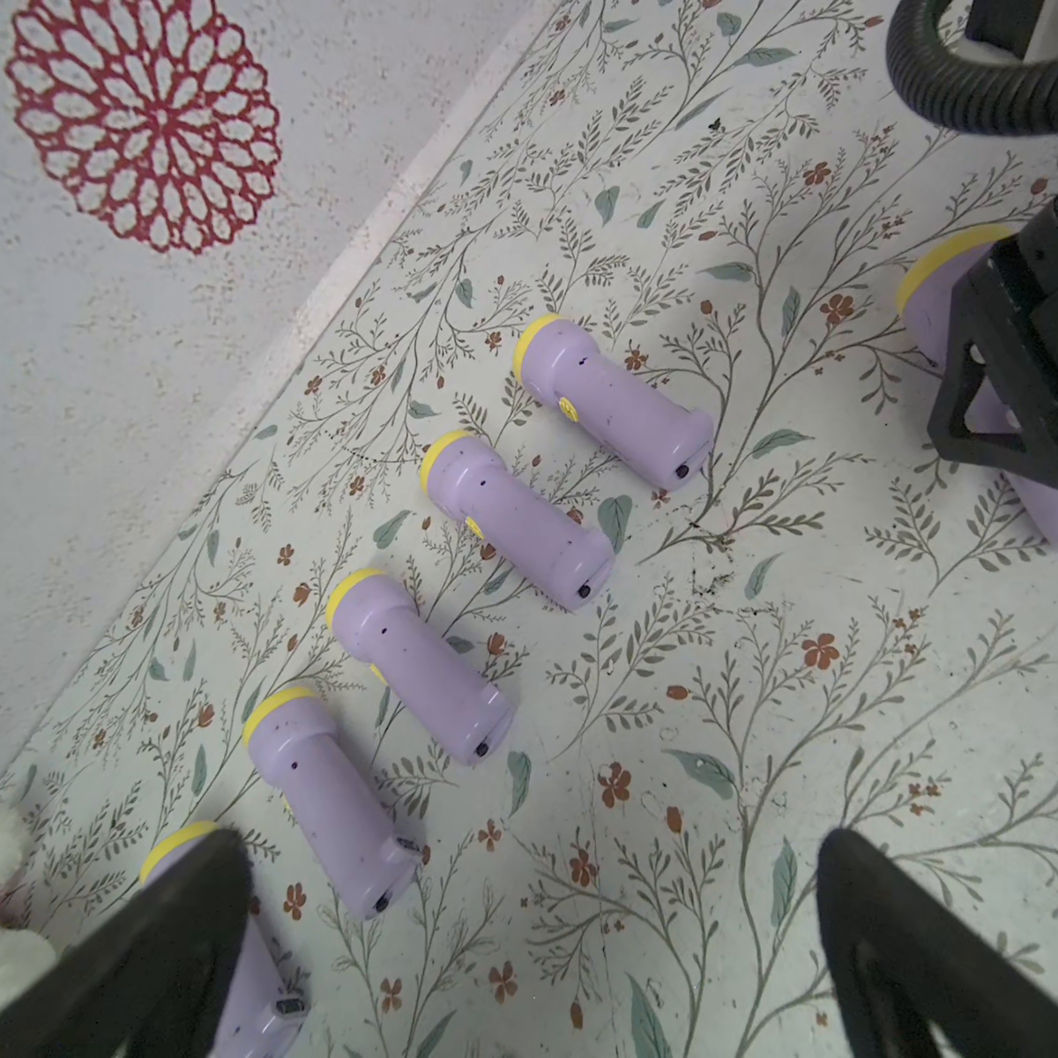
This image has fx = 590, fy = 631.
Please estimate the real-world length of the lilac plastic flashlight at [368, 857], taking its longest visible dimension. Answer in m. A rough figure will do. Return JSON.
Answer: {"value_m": 0.13}
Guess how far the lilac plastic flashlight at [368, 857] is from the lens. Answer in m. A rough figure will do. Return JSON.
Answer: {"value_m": 0.28}
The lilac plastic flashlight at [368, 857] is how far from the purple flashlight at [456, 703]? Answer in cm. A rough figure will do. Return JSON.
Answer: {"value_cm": 8}
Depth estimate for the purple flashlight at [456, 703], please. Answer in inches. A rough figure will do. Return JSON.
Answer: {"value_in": 11}
